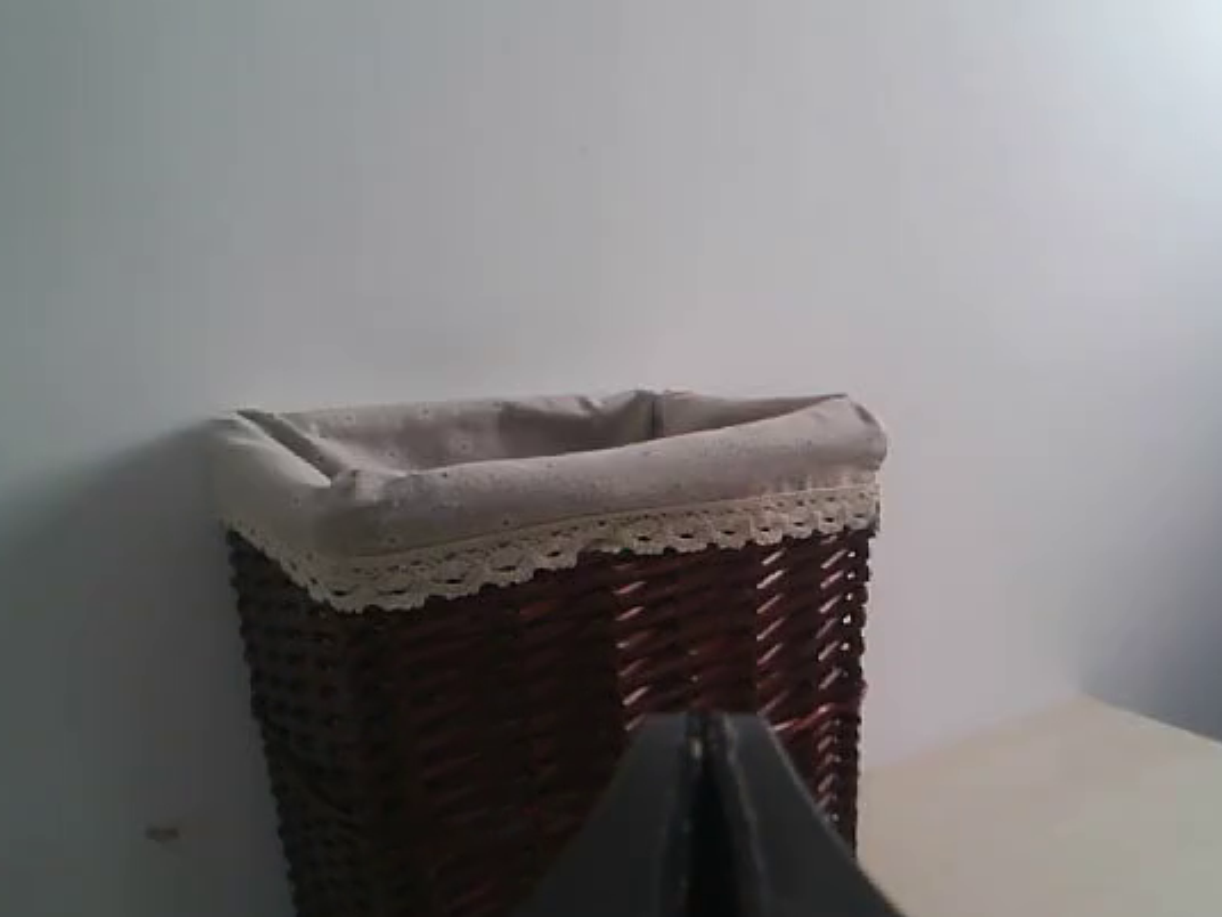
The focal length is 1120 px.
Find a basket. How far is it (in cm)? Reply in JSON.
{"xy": [457, 678], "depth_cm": 48.9}
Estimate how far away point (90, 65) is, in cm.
57.2
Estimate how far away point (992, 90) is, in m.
0.933
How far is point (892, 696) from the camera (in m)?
1.002
